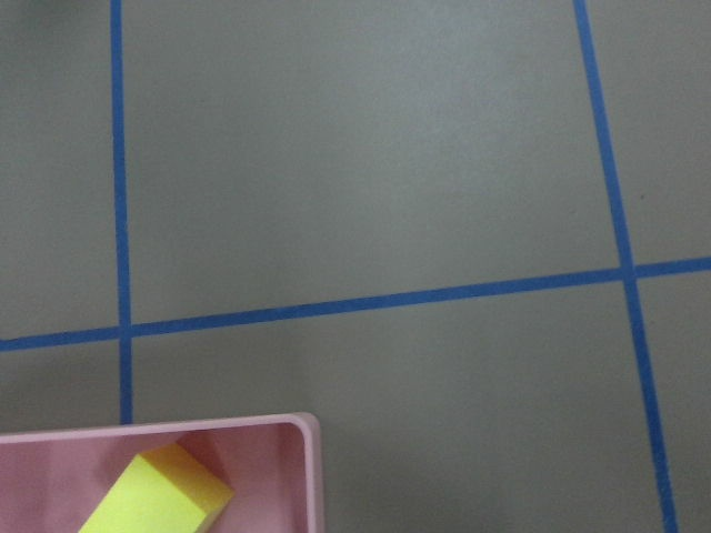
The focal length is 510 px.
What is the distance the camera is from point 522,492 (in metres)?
0.371

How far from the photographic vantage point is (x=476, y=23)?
0.432 metres

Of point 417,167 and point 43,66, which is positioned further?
point 43,66

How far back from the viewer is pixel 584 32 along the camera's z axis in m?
0.425

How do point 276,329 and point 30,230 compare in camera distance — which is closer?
point 276,329

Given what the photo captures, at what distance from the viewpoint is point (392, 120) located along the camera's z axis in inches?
16.66

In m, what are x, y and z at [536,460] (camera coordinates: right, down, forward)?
(0.132, 0.143, 0.374)

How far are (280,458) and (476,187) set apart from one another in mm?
258

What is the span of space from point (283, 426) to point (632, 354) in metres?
0.266

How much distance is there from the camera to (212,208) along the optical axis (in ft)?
1.380

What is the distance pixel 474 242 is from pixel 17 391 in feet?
1.251

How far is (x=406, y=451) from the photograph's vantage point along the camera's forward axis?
380 mm

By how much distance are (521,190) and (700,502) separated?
25.9cm

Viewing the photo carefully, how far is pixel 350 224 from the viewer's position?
0.411 m

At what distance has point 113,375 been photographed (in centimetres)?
40.3

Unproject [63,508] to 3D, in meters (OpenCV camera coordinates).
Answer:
(-0.220, 0.184, 0.385)

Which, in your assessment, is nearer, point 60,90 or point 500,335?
point 500,335

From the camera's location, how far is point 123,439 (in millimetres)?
391

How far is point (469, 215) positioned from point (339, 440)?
0.200m

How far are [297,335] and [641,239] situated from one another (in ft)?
0.908

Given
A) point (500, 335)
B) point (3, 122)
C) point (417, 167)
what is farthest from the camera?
point (3, 122)

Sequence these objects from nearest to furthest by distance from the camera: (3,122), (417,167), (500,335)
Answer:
(500,335)
(417,167)
(3,122)

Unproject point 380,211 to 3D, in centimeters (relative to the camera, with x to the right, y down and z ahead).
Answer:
(2.0, -4.3, 41.1)
